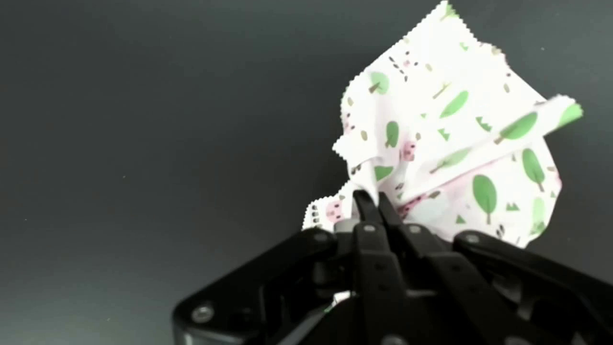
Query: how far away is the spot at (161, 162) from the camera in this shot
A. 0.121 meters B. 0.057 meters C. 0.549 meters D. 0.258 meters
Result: D. 0.258 meters
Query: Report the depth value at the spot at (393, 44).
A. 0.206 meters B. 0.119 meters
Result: A. 0.206 meters
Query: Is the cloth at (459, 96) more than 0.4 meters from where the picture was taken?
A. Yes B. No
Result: B. No
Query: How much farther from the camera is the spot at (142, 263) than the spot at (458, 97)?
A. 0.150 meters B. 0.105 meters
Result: B. 0.105 meters
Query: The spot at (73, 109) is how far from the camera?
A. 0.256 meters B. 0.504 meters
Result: A. 0.256 meters
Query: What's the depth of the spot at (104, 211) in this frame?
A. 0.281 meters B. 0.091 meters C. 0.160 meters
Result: A. 0.281 meters
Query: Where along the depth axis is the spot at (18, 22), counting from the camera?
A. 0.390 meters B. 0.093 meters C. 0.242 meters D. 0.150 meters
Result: C. 0.242 meters
